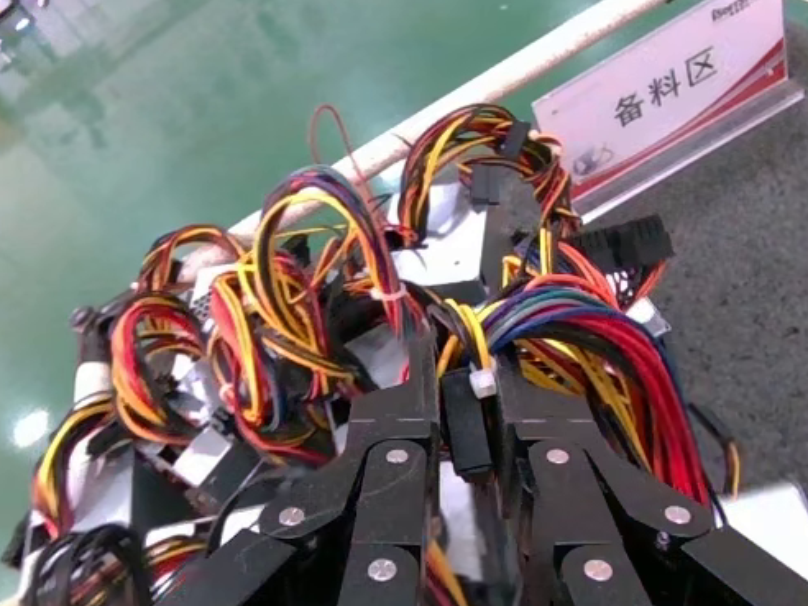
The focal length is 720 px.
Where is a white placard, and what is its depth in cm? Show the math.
Pixel: (707, 63)
Edge pixels: (650, 34), (704, 126)
Span in the image = √((704 − 650)² + (126 − 34)²) = 107 px
Actual span ≈ 8.8 cm
Distance from the camera = focal length × actual span / span in the image = 720 × 8.8 / 107 = 59.2 cm
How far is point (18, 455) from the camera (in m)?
2.522
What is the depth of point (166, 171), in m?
3.552
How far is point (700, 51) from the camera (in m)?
0.565
